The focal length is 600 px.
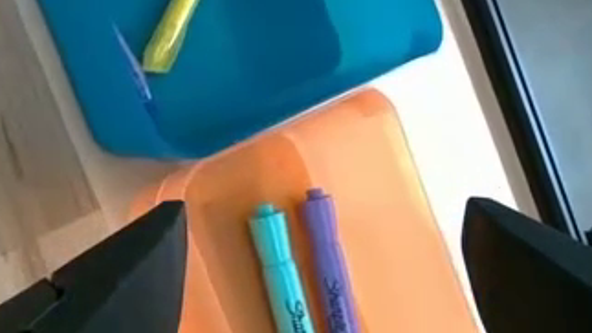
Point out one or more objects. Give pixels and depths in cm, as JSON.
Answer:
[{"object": "teal marker", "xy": [294, 322], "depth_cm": 29.4}, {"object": "purple marker", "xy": [334, 304], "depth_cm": 31.5}]

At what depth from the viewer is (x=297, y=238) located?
1.058 feet

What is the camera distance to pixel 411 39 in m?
0.329

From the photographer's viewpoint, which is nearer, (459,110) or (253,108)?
(253,108)

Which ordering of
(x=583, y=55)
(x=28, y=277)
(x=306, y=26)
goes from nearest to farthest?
1. (x=28, y=277)
2. (x=306, y=26)
3. (x=583, y=55)

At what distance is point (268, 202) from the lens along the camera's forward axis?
298 millimetres

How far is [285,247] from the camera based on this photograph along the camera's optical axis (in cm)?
29.5

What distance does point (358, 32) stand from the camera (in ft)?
1.139

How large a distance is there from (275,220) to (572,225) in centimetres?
28.6

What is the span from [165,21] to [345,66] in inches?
4.68

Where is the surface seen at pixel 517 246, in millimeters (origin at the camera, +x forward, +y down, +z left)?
(88, 11, -32)

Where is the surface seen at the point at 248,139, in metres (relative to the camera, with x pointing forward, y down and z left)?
(0.232, -0.011, 0.019)

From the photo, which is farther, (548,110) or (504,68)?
(548,110)

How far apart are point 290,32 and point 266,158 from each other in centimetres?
7.7

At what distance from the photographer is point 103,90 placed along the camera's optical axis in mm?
232

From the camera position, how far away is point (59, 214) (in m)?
0.249

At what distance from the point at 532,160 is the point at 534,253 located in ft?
1.344

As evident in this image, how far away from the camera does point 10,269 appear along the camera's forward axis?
0.234 meters
